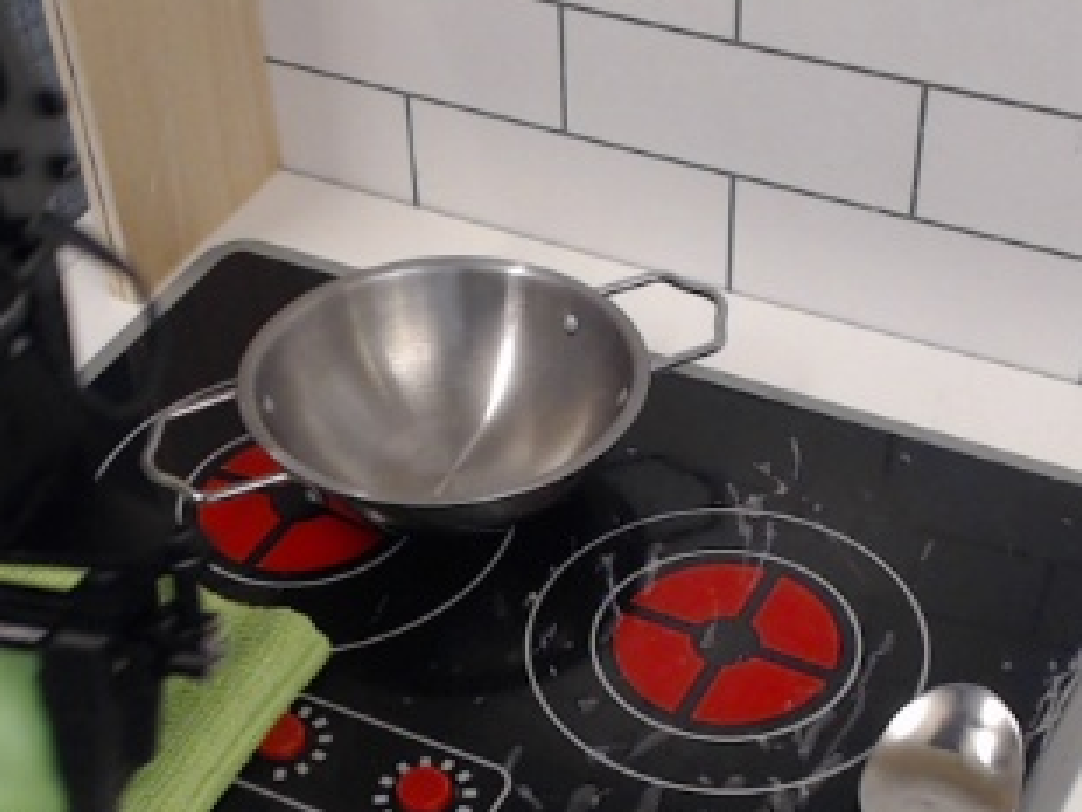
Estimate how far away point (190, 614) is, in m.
0.402
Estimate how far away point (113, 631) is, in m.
0.396
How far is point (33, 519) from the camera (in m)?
0.399
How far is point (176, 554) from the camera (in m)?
0.390
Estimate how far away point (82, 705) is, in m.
0.404
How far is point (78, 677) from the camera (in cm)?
40.0
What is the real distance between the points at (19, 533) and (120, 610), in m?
0.023
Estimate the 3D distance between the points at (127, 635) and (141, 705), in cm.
3.4
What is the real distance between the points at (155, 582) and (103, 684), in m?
0.024
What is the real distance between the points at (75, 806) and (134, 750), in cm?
2.1
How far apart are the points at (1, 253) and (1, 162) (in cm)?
2.9
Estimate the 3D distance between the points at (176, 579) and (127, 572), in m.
0.014
